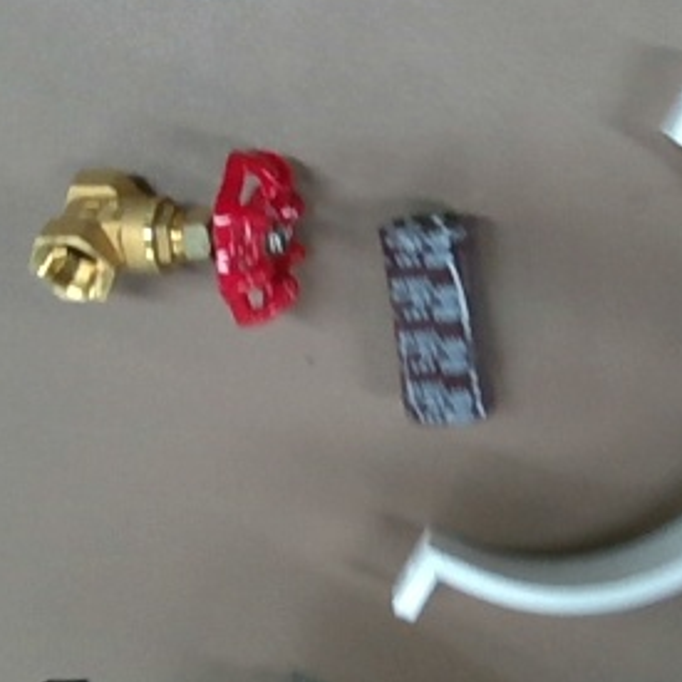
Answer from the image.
**How far should the jaws open to grab the small dark component at 427,251? (in m) Just the number.**
0.024

**Can you estimate how long the small dark component at 427,251 is? (in m) Just the number.**
0.064

**how long is the red valve actually, not in the image
(in m) Just the number.**
0.048

**how far apart the red valve at 256,204 and the small dark component at 427,251
(in m) Just the number.**
0.051

